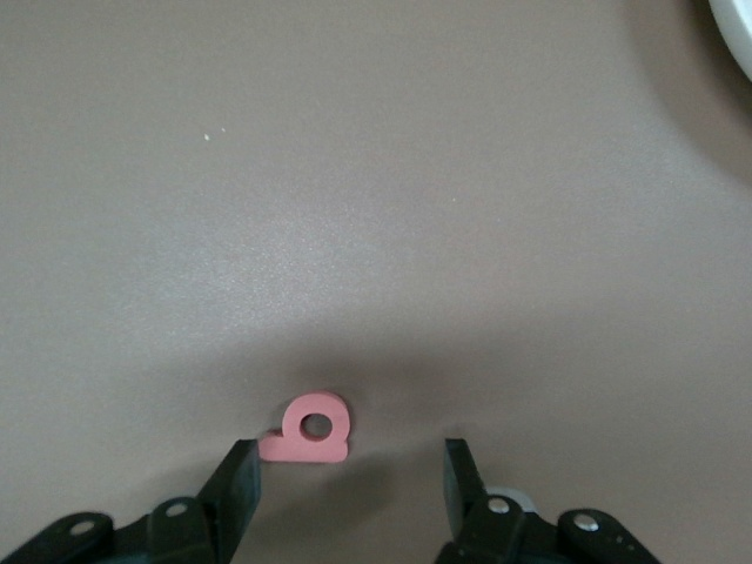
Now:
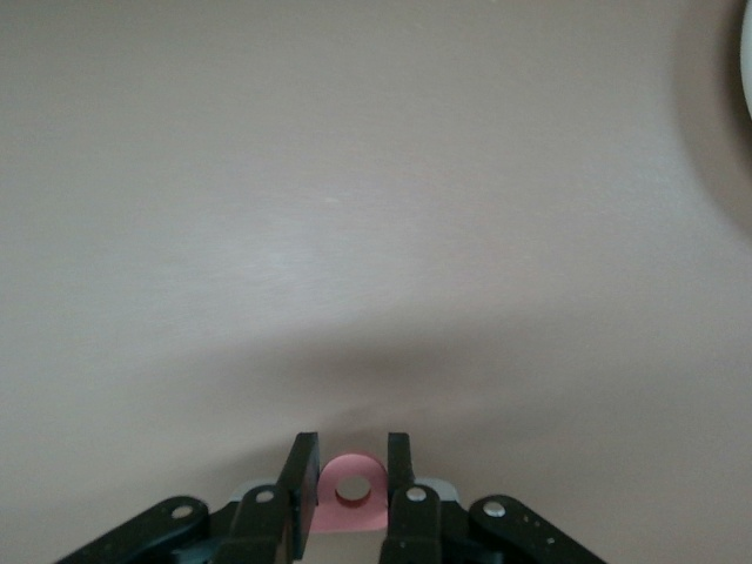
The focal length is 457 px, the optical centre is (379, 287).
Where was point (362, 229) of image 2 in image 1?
[248, 171]
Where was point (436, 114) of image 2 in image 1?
[337, 31]
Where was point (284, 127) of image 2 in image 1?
[149, 50]
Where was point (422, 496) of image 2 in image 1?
on the gripper
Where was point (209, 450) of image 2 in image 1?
[58, 452]
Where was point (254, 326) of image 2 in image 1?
[114, 293]
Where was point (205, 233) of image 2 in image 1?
[49, 180]
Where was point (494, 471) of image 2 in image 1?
[423, 463]
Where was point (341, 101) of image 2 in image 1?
[219, 18]
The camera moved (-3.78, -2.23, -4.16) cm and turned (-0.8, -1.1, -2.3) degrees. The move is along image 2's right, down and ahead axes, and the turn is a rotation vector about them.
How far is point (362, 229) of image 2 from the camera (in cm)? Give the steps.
In image 1: (248, 171)
Lens distortion: small
With the camera's turn undone = (248, 171) rotated by (0.8, 1.1, 2.3) degrees = (262, 160)
Parallax in x = 262 - 362 = -100 px
Pixels from centre = 262 - 379 = -117 px
Depth = (focal length * move right - pixels from centre * move ahead) / parallax = (457 * (-3.78) - (-117) * (-4.16)) / (-100) = (-1727.46 - 486.72) / (-100) = -2214.18 / (-100) = 22.1 cm
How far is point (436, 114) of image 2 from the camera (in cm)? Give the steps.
In image 1: (337, 31)
Lens distortion: small
With the camera's turn undone = (337, 31) rotated by (0.8, 1.1, 2.3) degrees = (356, 22)
Parallax in y = 22 - 114 = -92 px
Pixels from centre = 22 - 287 = -265 px
Depth = (focal length * move down - pixels from centre * move ahead) / parallax = (457 * (-2.23) - (-265) * (-4.16)) / (-92) = (-1019.11 - 1102.4) / (-92) = -2121.51 / (-92) = 23.1 cm
